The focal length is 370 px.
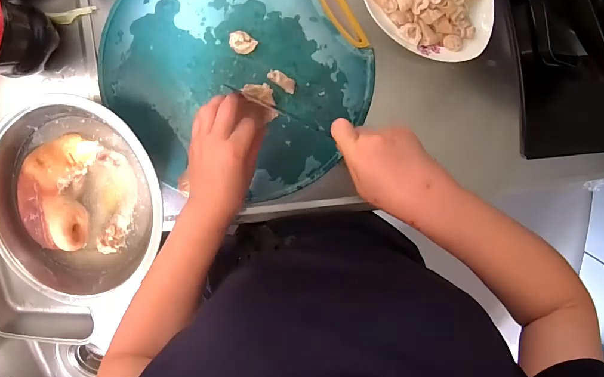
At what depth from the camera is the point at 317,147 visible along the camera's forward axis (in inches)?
18.60

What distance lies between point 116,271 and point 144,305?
0.14 metres

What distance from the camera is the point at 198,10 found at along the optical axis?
41.4 cm

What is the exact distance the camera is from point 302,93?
45.2 centimetres

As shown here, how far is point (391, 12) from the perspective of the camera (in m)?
0.43

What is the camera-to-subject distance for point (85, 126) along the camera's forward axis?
41.4cm

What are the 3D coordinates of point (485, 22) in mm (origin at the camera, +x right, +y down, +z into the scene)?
(262, -216, 414)

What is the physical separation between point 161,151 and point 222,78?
12.5 cm

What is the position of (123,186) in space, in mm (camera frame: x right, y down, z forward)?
(-234, -4, 444)

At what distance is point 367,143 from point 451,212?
0.10 meters

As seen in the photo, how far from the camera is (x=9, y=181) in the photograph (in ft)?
1.34

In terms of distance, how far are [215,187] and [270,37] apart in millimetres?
202

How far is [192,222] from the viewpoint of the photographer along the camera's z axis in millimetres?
378

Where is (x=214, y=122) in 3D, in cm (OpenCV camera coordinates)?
(-9.2, -7.1, 37.8)

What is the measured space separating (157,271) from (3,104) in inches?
14.94

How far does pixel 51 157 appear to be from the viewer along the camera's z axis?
0.40 meters

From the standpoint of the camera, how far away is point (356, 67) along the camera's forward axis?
1.487ft
